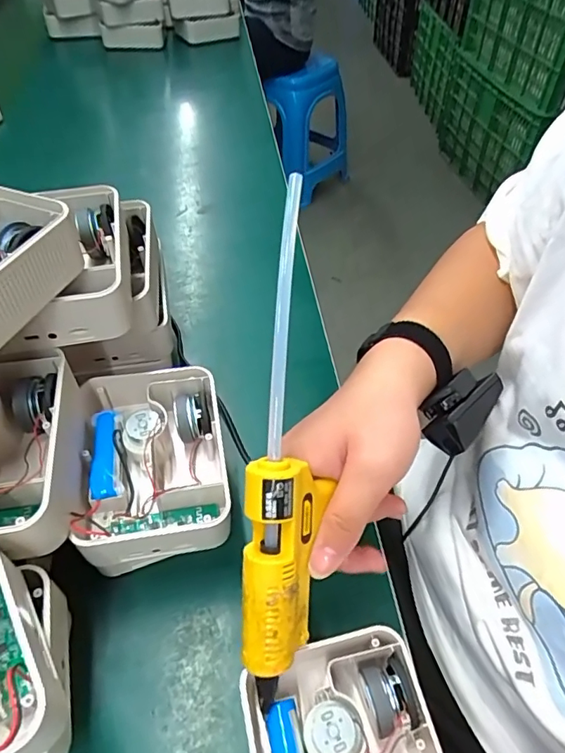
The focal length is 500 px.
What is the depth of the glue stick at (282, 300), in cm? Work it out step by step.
Edge pixels: (293, 173), (272, 461)
Actual size ~ 16.3 cm
Size in the image = sqrt((293 - 272)**2 + (461 - 173)**2) = 289 px
Depth = focal length * actual size / size in the image = 500 * 16.3 / 289 = 28.2 cm
